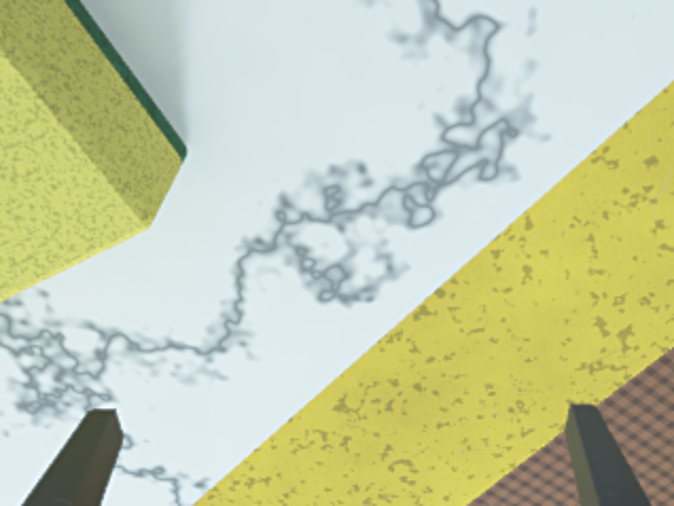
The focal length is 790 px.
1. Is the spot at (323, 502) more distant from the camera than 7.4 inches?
yep
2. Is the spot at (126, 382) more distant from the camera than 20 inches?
nope
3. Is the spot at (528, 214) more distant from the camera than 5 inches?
yep
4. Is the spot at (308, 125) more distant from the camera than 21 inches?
nope
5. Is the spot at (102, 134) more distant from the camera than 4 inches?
yep
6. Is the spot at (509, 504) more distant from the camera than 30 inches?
yep
